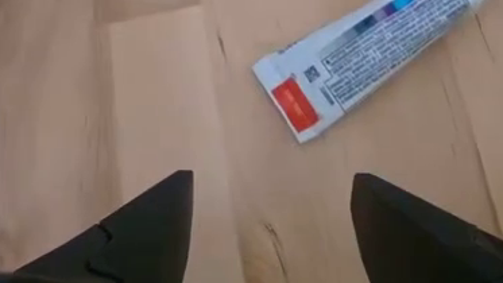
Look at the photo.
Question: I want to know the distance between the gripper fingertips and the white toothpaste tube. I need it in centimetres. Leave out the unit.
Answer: 7.5

